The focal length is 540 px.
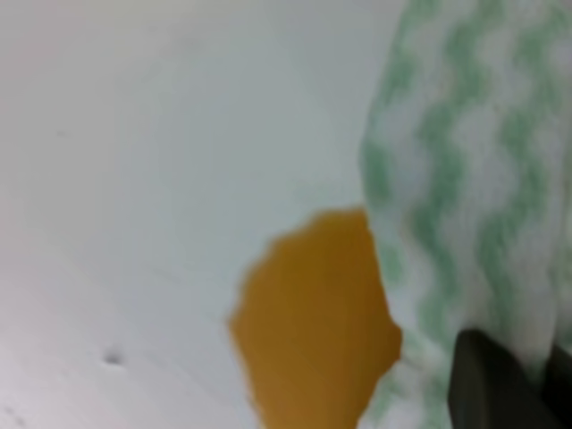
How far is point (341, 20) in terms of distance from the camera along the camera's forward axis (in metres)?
0.175

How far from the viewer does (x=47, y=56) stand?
19.4 cm
